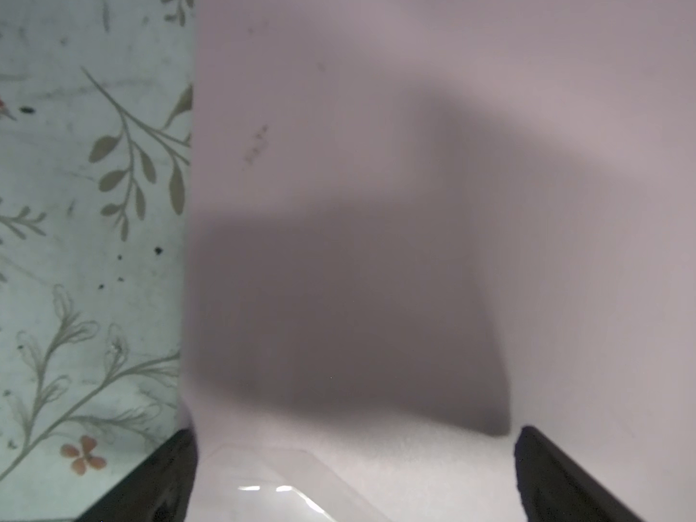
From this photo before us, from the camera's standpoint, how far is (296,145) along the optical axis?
3.42 inches

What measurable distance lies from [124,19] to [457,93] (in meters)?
0.085

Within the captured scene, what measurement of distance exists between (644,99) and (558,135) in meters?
0.024

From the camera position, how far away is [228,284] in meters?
0.093

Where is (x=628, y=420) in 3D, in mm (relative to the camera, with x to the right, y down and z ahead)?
(91, 48, 103)

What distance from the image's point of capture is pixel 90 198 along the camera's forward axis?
0.088m

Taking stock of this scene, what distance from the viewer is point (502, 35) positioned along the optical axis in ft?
0.273

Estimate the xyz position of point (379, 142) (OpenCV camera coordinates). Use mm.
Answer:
(9, -30, 87)

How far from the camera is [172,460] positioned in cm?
8.4

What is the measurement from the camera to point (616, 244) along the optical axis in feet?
0.305

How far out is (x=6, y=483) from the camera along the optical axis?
10.0 centimetres

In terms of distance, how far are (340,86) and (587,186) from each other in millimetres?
73

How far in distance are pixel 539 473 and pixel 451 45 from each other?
10.5cm

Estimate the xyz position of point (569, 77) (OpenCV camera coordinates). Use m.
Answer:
(0.059, -0.046, 0.085)

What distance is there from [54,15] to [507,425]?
163 millimetres

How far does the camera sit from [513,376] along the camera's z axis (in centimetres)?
10.0

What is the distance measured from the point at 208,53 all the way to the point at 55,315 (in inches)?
3.11

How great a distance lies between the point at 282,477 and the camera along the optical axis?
0.103 metres
